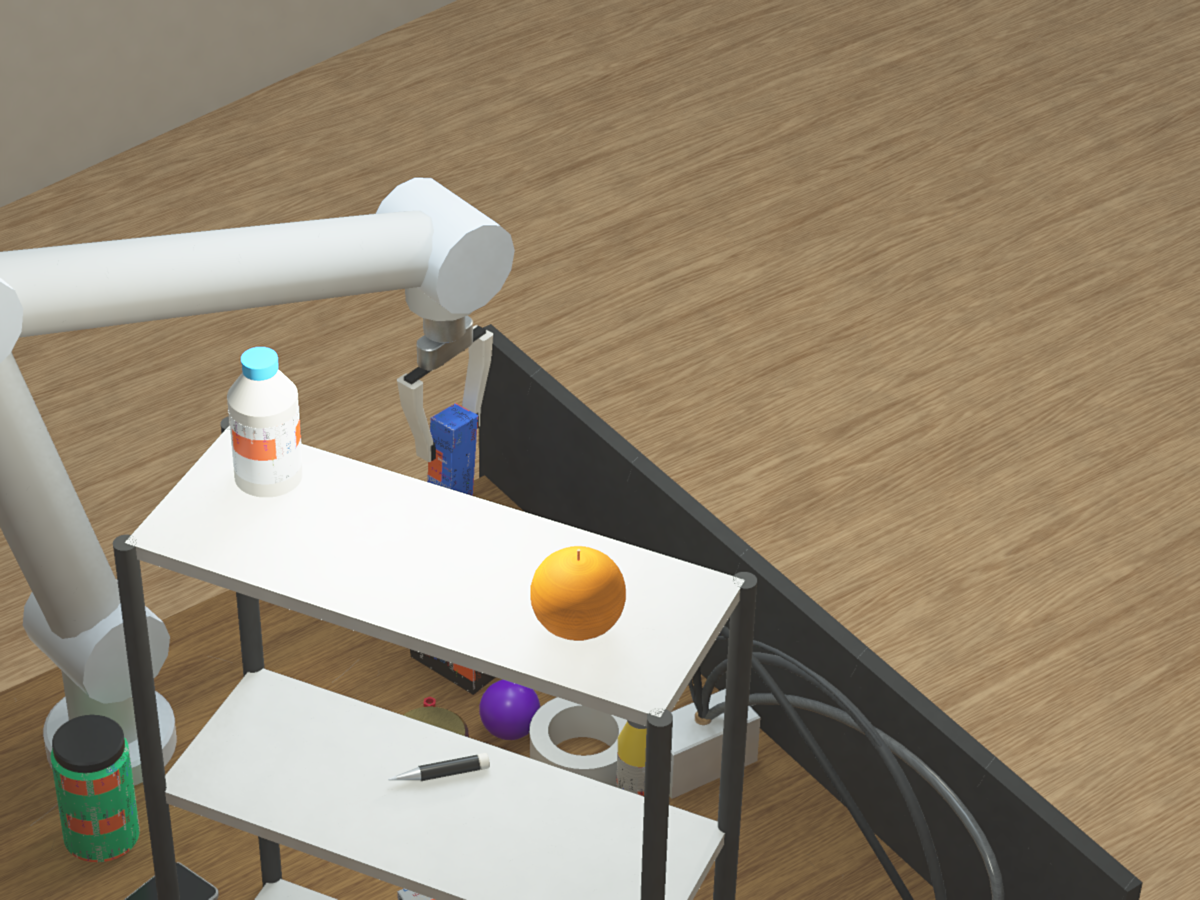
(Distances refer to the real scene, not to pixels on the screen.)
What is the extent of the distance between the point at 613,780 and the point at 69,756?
570 millimetres

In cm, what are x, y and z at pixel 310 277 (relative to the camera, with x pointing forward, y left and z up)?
(277.4, 29.0, 17.3)

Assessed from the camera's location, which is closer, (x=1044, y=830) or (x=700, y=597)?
(x=700, y=597)

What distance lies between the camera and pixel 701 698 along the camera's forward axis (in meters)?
2.916

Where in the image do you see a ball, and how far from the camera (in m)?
(508, 709), 2.962 m

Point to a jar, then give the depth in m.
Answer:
[94, 788], 2.784 m

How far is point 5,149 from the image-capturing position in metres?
4.898

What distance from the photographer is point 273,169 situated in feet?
16.609

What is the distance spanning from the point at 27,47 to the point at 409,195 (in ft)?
6.901

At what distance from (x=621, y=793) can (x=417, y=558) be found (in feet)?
1.132

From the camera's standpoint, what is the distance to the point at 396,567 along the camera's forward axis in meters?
2.309

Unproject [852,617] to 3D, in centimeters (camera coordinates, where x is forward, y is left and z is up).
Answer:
(414.8, -37.8, -25.1)

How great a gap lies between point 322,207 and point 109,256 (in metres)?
2.368

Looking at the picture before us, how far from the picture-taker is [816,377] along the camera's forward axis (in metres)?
4.604

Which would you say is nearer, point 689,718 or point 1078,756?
point 689,718

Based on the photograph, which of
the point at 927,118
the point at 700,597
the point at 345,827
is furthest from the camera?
the point at 927,118

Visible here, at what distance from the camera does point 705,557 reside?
2.984 m

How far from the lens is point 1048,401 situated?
456.3cm

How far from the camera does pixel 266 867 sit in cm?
280.6
